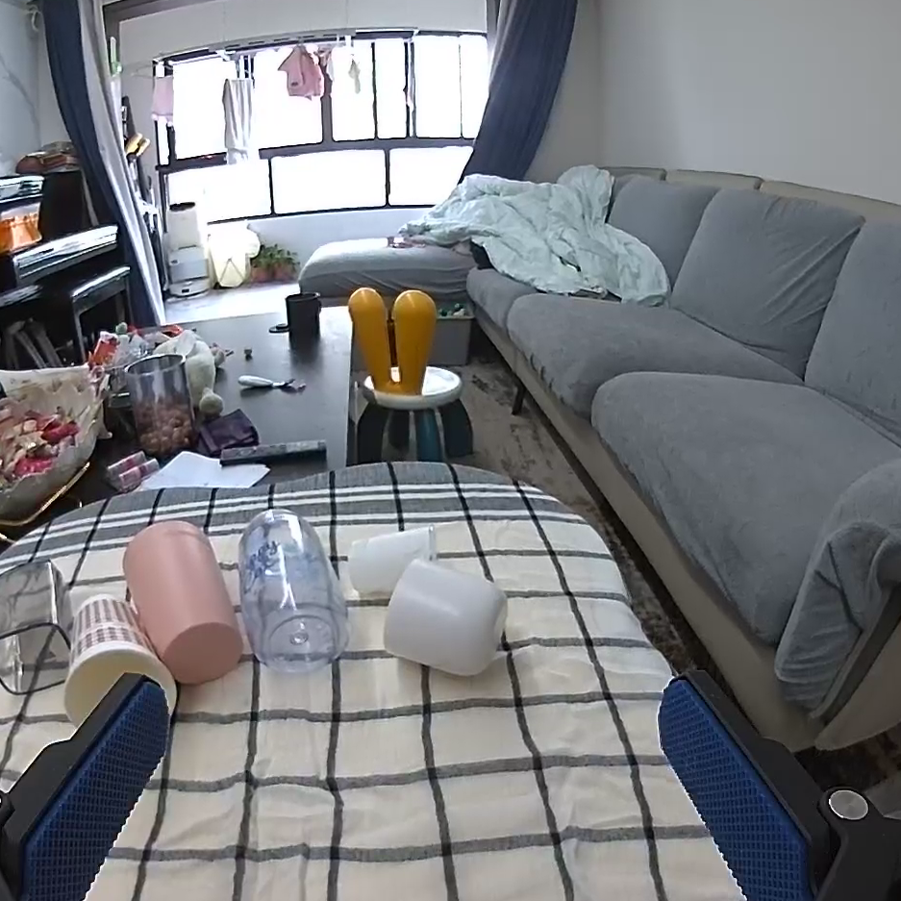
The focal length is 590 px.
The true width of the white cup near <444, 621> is 7 centimeters.
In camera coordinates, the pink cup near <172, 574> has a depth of 38 centimeters.
